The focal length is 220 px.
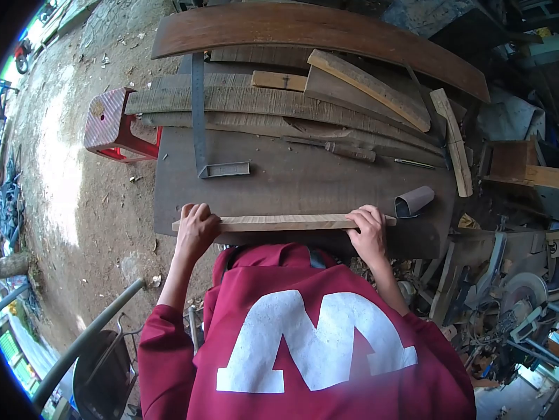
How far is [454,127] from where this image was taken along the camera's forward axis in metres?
0.39

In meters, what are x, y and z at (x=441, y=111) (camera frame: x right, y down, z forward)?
(0.418, -0.265, 0.400)

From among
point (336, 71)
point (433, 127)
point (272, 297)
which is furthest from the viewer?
point (433, 127)

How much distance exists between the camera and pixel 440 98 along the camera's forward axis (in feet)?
1.26

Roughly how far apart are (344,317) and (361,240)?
0.694ft

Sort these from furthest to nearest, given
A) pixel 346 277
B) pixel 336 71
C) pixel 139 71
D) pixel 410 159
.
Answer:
pixel 139 71
pixel 410 159
pixel 336 71
pixel 346 277

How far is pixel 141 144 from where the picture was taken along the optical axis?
0.84 m

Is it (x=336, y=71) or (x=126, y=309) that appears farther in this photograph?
(x=126, y=309)

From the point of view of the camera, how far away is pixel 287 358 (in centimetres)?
16.4

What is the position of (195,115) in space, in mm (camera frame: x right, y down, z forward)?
(-184, -201, 404)

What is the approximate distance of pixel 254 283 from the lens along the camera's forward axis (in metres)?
0.26

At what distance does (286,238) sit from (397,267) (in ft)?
4.15

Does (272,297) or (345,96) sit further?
(345,96)

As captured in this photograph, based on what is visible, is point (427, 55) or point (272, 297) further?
point (427, 55)

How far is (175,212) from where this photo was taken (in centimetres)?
47.0

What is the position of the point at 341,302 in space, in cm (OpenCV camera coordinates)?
(7.0, 10.8, 22.6)

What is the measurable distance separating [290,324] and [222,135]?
0.41 metres

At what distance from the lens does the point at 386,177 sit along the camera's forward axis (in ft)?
1.59

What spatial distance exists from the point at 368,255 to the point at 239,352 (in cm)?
30.6

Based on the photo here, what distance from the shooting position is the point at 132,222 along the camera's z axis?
123.6 cm

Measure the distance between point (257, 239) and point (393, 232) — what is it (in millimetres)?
357

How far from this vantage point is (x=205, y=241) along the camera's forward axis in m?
0.38

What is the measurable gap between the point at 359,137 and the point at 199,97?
366 millimetres
